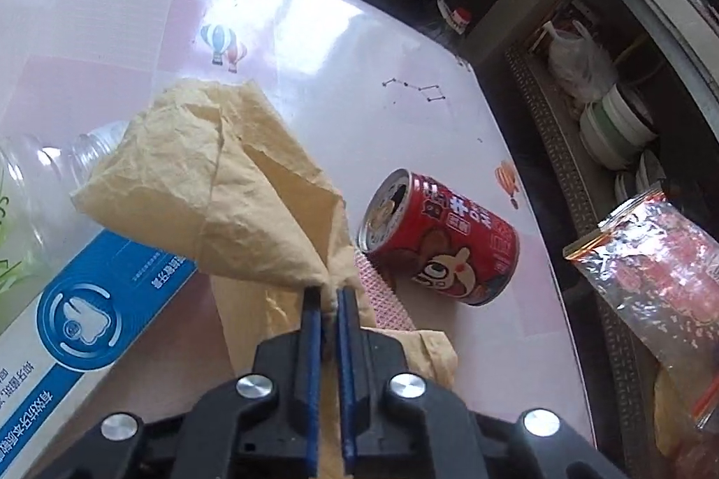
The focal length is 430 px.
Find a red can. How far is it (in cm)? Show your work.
Pixel: (419, 230)
Opposite edges: (418, 282), (463, 197)
Apparent size = √((463 - 418)² + (282 - 197)²) = 96 px
True size ≈ 5.9 cm
Depth = focal length · true size / apparent size = 430 · 5.9 / 96 = 26.4 cm
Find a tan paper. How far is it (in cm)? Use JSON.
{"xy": [209, 179], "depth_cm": 12.0}
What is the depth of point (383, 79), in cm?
40.4
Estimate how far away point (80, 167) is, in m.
0.18
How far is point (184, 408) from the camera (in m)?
0.19
